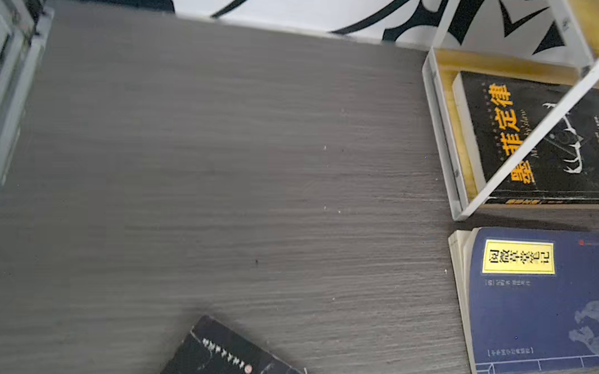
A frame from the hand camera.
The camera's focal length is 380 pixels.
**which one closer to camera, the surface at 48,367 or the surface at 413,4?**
The surface at 48,367

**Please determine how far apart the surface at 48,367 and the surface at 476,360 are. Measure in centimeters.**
33.3 centimetres

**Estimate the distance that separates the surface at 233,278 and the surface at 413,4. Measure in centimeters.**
39.5 centimetres

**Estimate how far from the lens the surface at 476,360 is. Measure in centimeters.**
30.1 centimetres

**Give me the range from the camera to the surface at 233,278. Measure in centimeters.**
33.7 centimetres

